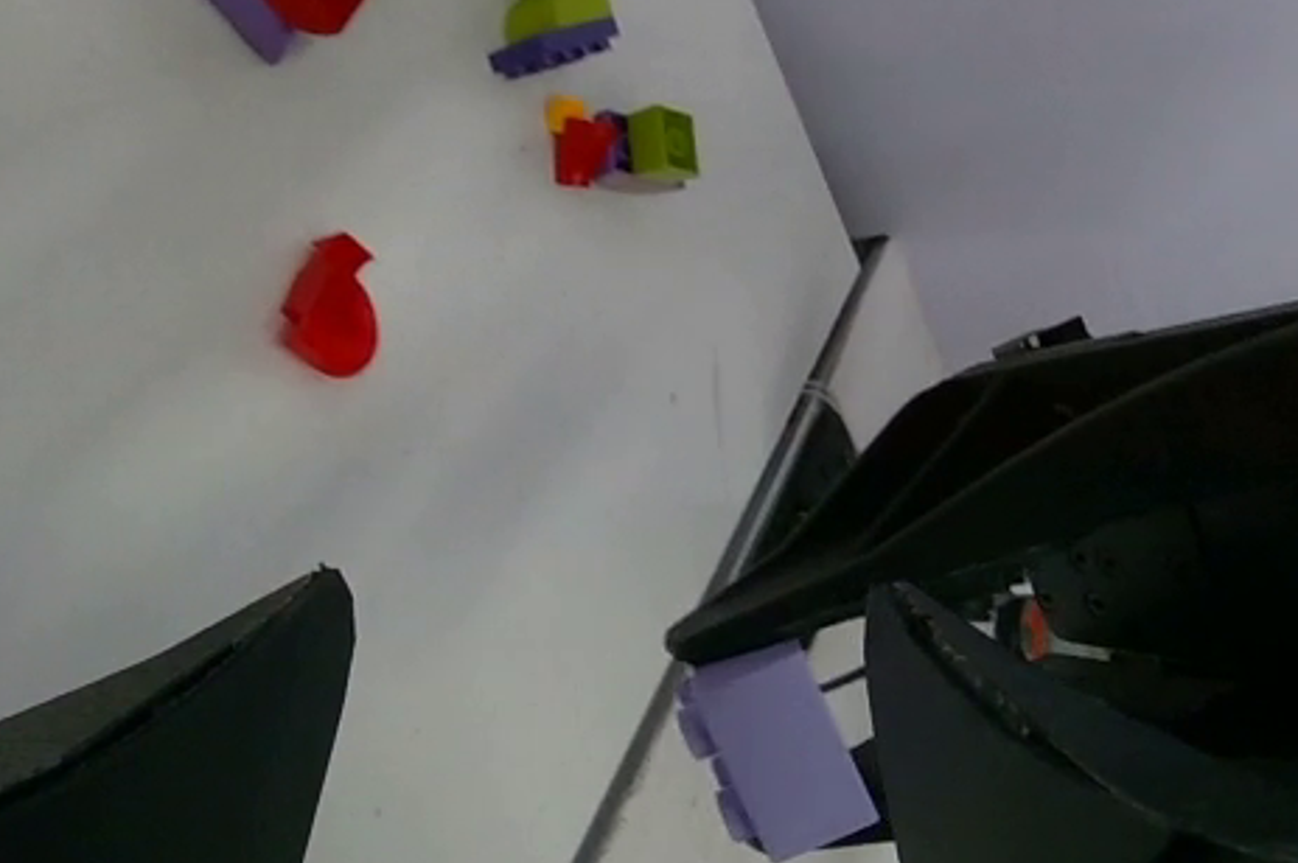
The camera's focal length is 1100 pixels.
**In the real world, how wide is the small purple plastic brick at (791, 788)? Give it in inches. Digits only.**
0.8

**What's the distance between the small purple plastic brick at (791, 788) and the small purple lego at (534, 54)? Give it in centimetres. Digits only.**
39.1

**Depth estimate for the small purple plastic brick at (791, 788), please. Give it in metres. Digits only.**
0.178

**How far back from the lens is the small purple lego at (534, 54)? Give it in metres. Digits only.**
0.483

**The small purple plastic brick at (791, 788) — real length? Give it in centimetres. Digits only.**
3.4

